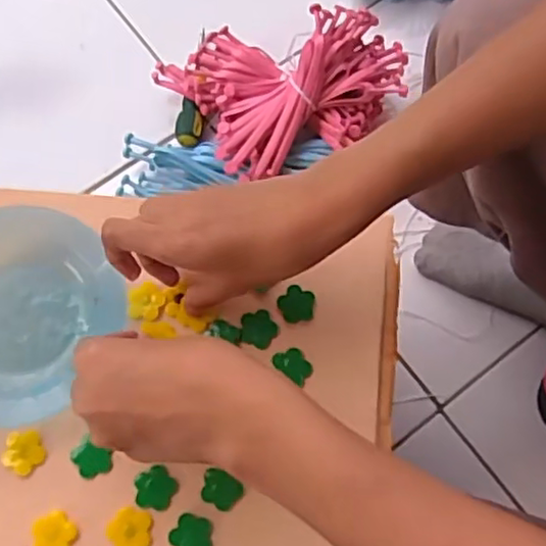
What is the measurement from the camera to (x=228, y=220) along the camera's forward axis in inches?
13.38

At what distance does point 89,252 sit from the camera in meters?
0.419

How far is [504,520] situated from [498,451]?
0.377 m

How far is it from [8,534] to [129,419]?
134 millimetres

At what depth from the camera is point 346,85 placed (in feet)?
2.168

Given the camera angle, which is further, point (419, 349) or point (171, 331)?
point (419, 349)

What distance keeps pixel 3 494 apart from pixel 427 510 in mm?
251

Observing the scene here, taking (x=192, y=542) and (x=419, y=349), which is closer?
(x=192, y=542)

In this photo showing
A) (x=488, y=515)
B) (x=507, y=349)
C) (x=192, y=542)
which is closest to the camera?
(x=488, y=515)

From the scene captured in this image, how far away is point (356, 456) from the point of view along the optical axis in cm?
27.6

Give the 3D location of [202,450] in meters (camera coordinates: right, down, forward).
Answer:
(-0.031, 0.077, 0.298)

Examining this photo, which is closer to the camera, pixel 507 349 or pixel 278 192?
pixel 278 192

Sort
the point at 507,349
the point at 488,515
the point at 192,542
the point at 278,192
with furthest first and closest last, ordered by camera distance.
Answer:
the point at 507,349, the point at 192,542, the point at 278,192, the point at 488,515

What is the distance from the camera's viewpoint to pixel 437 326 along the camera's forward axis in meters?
0.647

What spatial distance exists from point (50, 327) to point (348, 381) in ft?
0.607

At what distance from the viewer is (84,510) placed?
38.5cm

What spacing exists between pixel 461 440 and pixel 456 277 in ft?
0.491

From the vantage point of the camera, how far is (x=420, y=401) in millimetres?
629

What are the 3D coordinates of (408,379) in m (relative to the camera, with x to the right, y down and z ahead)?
(0.128, 0.099, 0.634)

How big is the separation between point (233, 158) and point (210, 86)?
8.6 cm

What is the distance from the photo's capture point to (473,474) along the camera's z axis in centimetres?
60.9

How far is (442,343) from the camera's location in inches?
25.24

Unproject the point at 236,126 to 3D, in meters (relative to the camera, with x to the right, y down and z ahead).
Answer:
(-0.038, -0.150, 0.662)
